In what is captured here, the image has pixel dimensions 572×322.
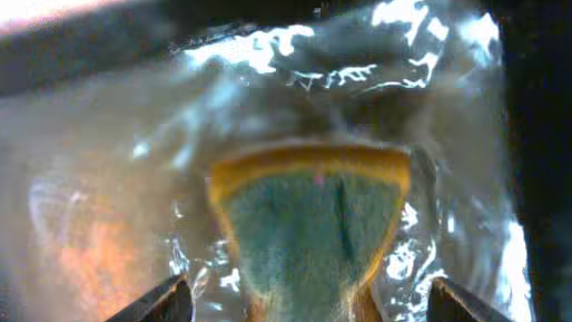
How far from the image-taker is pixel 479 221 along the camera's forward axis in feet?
0.388

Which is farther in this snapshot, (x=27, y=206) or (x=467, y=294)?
(x=27, y=206)

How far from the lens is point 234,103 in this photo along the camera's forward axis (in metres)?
0.115

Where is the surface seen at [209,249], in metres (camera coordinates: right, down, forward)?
(-0.026, 0.031, 0.127)

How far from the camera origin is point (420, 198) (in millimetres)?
118

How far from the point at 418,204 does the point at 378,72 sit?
4.5 cm

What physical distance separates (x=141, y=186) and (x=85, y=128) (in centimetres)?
2.5

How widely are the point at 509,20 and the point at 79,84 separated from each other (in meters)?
0.133

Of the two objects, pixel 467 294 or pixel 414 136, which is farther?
pixel 414 136

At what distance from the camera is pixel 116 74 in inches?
4.56

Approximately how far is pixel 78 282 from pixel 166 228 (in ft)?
0.130

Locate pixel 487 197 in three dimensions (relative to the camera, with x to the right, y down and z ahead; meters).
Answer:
(0.068, 0.012, 0.116)

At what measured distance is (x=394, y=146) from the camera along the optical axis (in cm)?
11.4

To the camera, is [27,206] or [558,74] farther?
[27,206]

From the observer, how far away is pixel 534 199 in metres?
0.115

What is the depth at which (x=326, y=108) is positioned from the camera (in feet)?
0.372

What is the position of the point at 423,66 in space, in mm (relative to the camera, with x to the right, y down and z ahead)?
(42, -29, 108)

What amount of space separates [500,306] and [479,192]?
0.150 feet

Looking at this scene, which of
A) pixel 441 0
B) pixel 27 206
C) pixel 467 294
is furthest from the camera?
pixel 27 206

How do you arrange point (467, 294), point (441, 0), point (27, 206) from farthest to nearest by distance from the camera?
point (27, 206) > point (441, 0) > point (467, 294)

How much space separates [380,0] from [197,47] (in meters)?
0.057

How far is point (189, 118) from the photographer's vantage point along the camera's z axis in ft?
0.384

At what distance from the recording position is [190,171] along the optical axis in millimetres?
121
